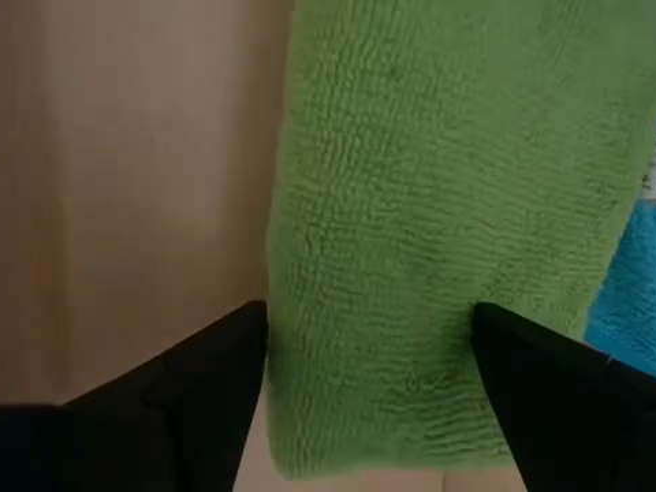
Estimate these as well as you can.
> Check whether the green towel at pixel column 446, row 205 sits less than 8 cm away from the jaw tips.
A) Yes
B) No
A)
